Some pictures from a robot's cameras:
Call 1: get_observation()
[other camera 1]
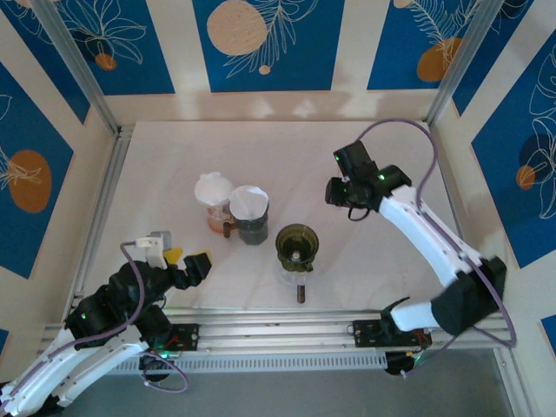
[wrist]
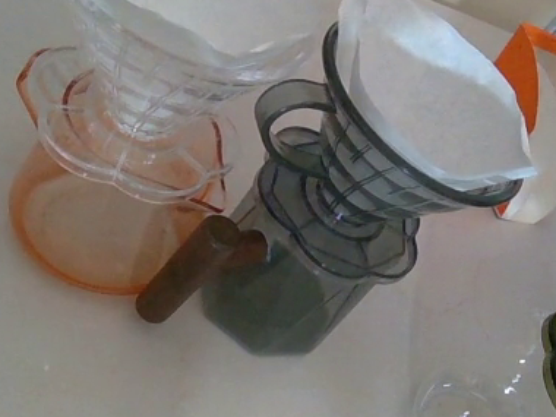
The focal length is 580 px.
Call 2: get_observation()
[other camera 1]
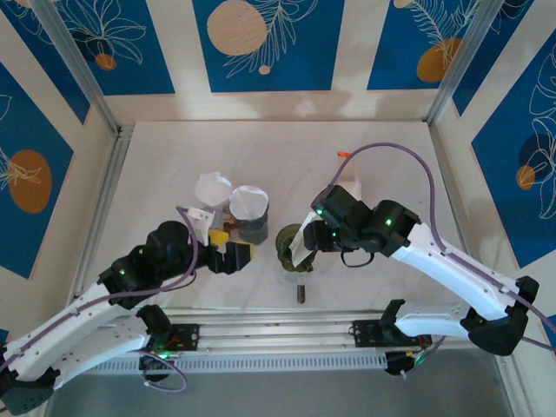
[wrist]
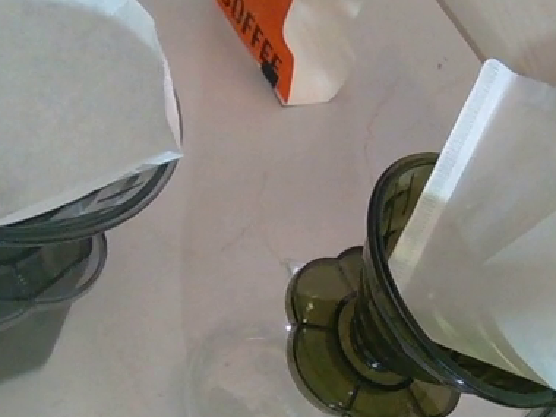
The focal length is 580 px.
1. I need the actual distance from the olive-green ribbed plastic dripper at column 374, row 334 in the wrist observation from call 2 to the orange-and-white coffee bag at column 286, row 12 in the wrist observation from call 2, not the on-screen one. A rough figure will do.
As the crow flies, the olive-green ribbed plastic dripper at column 374, row 334 in the wrist observation from call 2 to the orange-and-white coffee bag at column 286, row 12 in the wrist observation from call 2 is 306 millimetres.
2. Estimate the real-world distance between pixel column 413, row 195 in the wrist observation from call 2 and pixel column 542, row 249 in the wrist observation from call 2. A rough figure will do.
Going straight from pixel column 413, row 195 in the wrist observation from call 2 to pixel column 542, row 249 in the wrist observation from call 2 covers 54 millimetres.
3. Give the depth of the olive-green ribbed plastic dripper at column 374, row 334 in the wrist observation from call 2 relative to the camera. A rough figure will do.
By my estimate, the olive-green ribbed plastic dripper at column 374, row 334 in the wrist observation from call 2 is 220 millimetres from the camera.
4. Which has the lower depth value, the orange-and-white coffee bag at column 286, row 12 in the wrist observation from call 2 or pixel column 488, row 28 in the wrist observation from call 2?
Weighing the orange-and-white coffee bag at column 286, row 12 in the wrist observation from call 2 against pixel column 488, row 28 in the wrist observation from call 2 for camera distance, the nearer is the orange-and-white coffee bag at column 286, row 12 in the wrist observation from call 2.
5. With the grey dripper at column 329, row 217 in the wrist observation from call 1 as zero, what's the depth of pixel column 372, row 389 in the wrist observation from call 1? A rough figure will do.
Relative to the camera, pixel column 372, row 389 in the wrist observation from call 1 is deeper than the grey dripper at column 329, row 217 in the wrist observation from call 1 by 73 millimetres.
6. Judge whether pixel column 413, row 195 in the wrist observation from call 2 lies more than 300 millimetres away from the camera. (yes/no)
no
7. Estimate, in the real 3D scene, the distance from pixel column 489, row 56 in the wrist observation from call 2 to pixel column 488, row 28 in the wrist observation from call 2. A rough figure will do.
The segment joining pixel column 489, row 56 in the wrist observation from call 2 and pixel column 488, row 28 in the wrist observation from call 2 has a length of 38 millimetres.
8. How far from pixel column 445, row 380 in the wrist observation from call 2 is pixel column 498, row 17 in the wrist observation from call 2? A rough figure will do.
Pixel column 498, row 17 in the wrist observation from call 2 and pixel column 445, row 380 in the wrist observation from call 2 are 678 millimetres apart.
